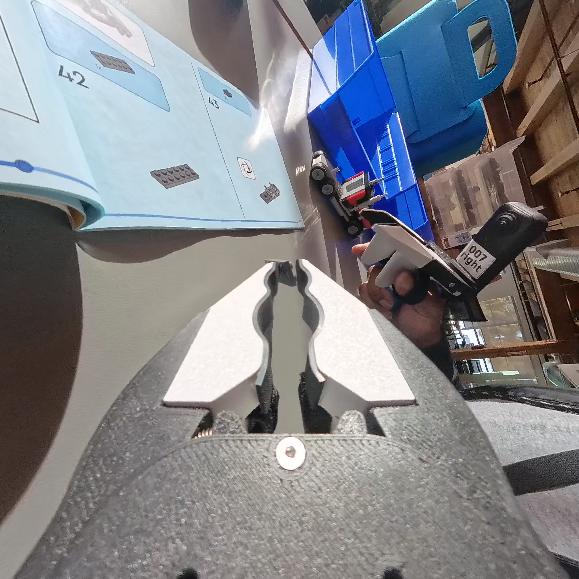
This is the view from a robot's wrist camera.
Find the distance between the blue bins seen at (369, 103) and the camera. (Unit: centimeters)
55.4 centimeters, roughly.

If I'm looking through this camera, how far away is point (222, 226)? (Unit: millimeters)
Looks like 157 millimeters.

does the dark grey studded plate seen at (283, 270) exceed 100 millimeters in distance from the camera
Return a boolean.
true

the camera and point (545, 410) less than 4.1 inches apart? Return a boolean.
false

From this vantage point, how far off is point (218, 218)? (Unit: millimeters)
I'd say 156 millimeters.

